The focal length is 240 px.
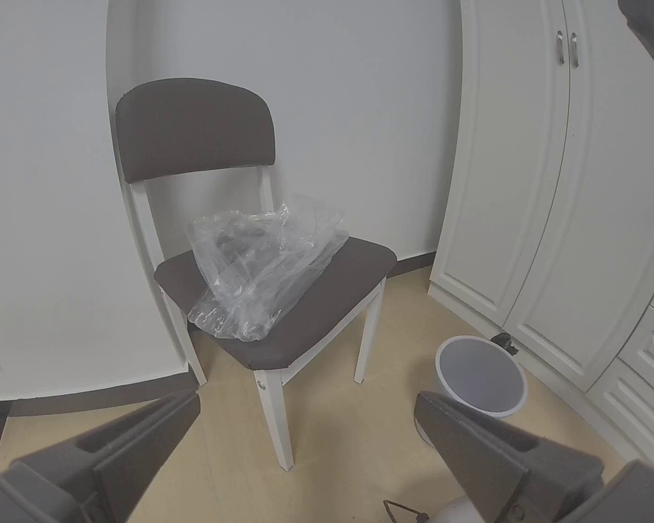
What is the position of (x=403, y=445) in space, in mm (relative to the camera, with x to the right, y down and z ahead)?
(209, 472, 509)

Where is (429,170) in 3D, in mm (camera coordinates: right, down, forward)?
(501, -443, 1090)

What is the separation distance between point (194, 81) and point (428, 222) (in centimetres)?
119.9

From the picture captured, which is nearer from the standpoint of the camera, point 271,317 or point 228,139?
point 271,317

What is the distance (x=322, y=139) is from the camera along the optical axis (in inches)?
30.91

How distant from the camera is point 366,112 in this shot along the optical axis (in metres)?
0.812

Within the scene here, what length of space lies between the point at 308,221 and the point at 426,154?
899mm

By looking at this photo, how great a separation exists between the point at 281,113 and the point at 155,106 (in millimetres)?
432

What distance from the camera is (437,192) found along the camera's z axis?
118.5 centimetres

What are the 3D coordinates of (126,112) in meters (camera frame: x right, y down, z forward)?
(-0.339, -0.269, 0.290)

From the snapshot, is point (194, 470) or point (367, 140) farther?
point (367, 140)

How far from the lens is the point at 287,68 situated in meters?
0.623

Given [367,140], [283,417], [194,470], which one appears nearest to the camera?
[283,417]

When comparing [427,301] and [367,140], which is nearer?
[367,140]

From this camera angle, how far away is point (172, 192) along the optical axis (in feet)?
2.013

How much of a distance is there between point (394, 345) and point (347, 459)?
1.482 feet

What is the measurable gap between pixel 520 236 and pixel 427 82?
0.737 meters

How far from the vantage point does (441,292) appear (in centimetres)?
106.9

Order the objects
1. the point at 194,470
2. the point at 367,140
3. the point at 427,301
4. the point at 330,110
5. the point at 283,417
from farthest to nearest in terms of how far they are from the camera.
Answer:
the point at 427,301
the point at 367,140
the point at 330,110
the point at 194,470
the point at 283,417

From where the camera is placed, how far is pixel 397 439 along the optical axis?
524 mm

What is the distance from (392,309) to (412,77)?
3.255 ft

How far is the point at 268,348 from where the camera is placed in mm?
248

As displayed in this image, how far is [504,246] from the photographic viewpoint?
749 millimetres
